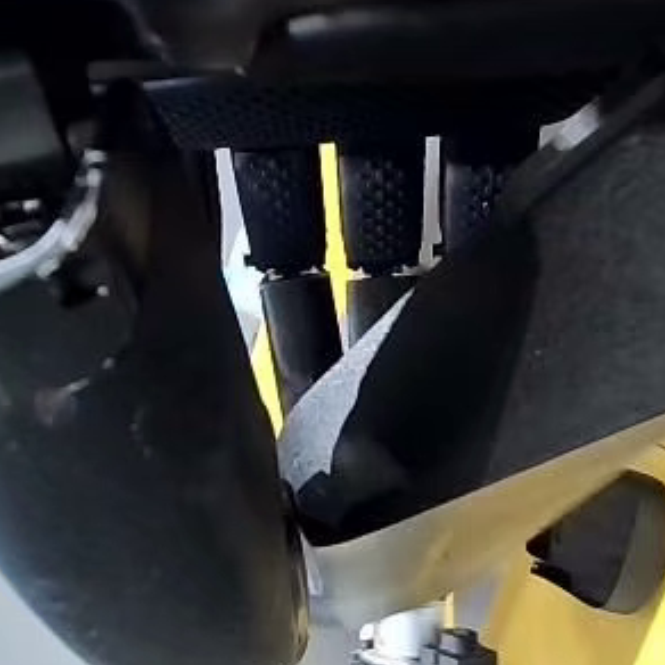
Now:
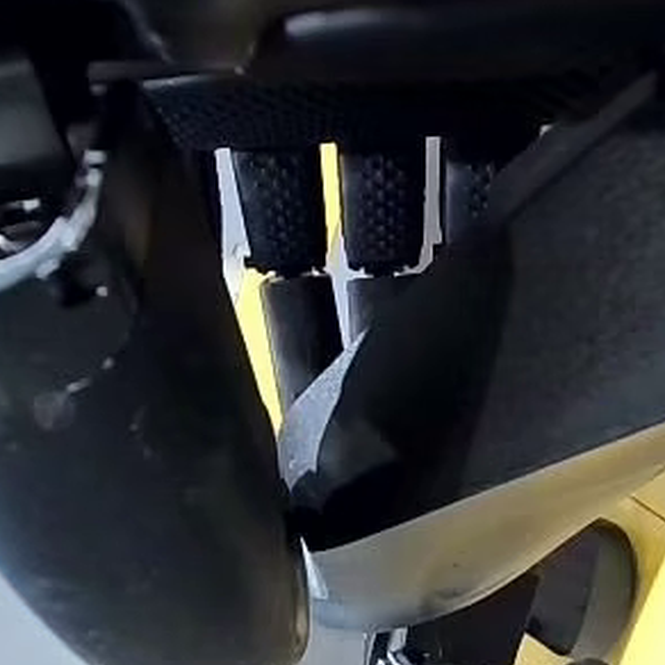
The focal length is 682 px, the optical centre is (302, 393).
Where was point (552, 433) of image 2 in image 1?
moved
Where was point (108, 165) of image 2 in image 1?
on the gripper
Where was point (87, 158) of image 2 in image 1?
on the gripper
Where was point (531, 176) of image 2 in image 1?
on the gripper
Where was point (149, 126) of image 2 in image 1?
on the gripper
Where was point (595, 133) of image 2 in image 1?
on the gripper
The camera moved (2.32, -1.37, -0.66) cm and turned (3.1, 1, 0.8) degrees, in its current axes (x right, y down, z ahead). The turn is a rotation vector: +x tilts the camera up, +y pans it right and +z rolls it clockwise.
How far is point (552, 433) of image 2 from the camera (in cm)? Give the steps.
Match in image 1: it moved, so can't triangulate
Depth by eye ≈ 7.9 cm
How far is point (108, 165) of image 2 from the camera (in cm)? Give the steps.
Match in image 1: it moves with the camera, so can't triangulate
Depth by eye ≈ 6.6 cm
